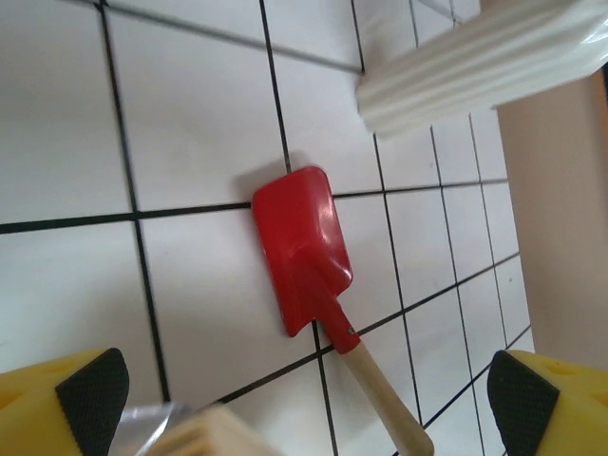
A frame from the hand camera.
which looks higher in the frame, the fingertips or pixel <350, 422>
the fingertips
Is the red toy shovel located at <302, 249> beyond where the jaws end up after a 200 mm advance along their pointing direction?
no
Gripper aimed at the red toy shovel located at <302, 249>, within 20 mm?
no
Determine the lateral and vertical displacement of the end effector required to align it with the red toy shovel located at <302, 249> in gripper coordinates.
left 2 mm / down 40 mm
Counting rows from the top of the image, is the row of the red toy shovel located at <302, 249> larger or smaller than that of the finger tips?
smaller
